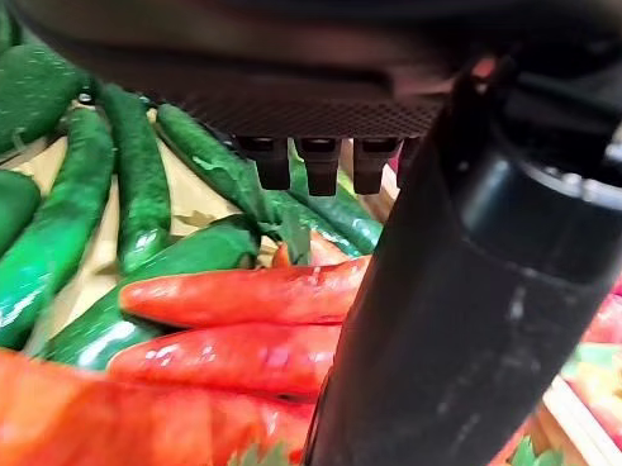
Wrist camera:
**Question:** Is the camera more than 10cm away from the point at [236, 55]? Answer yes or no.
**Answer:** no

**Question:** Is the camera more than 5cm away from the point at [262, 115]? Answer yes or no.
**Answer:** yes

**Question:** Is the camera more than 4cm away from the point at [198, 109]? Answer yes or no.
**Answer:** yes

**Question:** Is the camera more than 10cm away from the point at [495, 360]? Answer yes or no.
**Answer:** no

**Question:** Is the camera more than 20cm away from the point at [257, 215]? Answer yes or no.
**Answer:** yes

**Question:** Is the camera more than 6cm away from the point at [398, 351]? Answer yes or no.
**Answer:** yes

